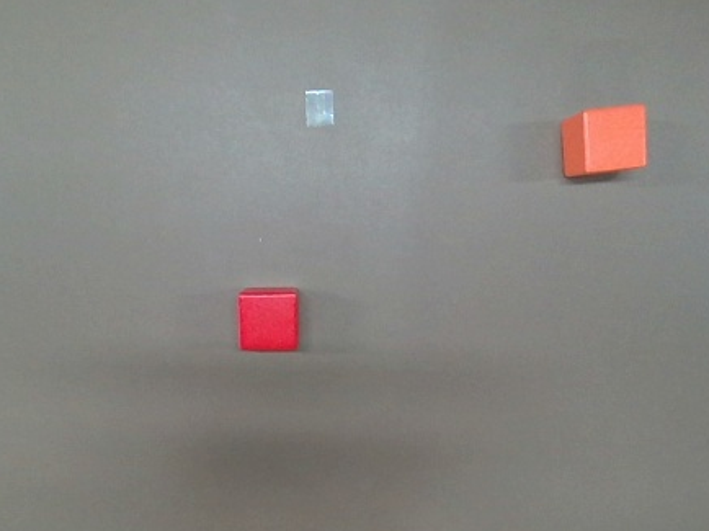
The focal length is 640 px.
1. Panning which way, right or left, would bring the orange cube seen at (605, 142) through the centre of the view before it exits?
right
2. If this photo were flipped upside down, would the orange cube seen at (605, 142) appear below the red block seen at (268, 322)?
yes
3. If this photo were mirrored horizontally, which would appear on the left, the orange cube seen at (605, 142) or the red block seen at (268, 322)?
the orange cube
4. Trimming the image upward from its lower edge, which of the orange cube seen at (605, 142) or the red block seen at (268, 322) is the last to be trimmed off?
the orange cube
